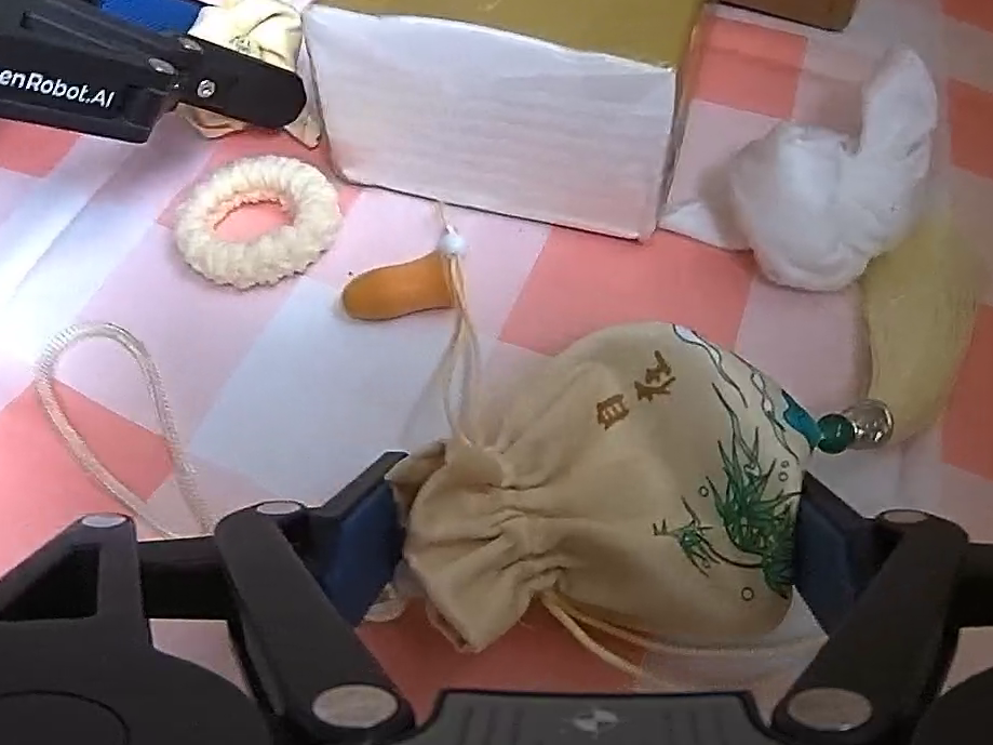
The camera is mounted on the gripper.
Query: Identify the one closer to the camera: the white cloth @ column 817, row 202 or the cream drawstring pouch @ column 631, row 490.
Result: The cream drawstring pouch.
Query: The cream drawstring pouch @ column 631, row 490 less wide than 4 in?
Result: Yes.
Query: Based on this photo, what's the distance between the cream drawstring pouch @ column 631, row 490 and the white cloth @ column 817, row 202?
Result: Approx. 10.1 cm.
